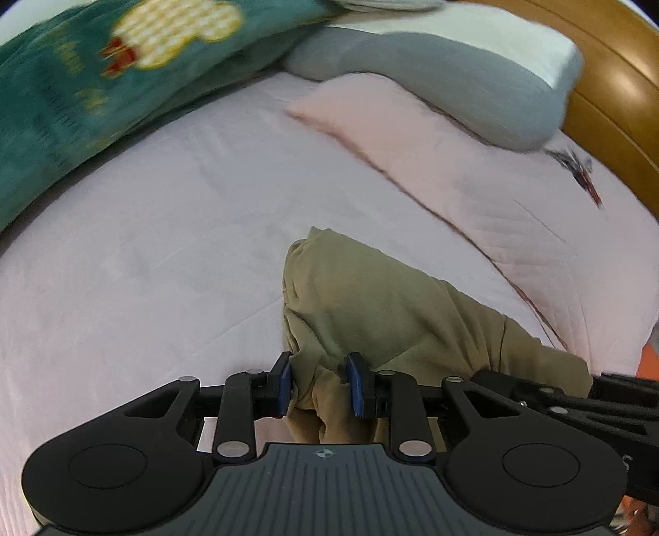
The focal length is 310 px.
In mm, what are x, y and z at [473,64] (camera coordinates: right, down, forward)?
(241, -349, 367)

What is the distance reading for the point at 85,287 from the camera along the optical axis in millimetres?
285

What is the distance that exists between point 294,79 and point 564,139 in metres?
0.57

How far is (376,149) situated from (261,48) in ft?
0.99

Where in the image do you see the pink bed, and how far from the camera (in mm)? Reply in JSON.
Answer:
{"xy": [164, 247], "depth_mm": 325}

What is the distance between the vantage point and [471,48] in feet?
1.20

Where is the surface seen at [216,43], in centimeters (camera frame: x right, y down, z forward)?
(-17.7, -38.4, 36.8)

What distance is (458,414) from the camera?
7.4 cm

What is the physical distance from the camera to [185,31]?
33.0cm

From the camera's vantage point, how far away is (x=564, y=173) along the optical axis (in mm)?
380

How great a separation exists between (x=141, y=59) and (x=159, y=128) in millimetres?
142

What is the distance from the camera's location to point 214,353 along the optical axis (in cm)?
27.2

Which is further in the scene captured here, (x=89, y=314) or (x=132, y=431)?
(x=89, y=314)

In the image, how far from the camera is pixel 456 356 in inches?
6.04

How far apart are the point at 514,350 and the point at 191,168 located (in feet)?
1.42

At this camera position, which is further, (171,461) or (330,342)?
(330,342)

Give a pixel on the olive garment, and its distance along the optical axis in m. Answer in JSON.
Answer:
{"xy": [370, 297], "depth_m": 0.163}

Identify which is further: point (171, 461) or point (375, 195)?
point (375, 195)

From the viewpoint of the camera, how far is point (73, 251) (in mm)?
306
